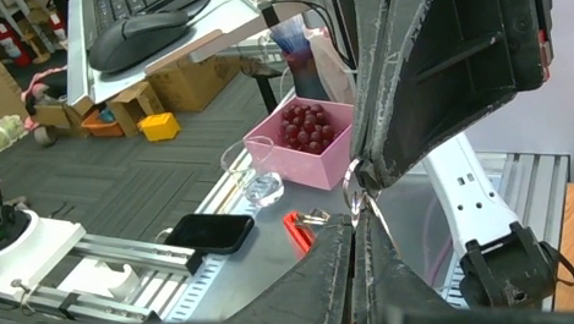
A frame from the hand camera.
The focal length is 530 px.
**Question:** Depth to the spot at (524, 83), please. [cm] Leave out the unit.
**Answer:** 18.9

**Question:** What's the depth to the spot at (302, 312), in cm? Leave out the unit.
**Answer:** 8.0

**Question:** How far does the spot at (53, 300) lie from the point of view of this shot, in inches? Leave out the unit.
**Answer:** 33.7

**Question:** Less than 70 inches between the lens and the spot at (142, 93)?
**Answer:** no

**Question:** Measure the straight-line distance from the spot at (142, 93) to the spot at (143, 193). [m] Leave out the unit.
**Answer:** 0.714

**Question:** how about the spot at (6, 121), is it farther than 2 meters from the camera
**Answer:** yes

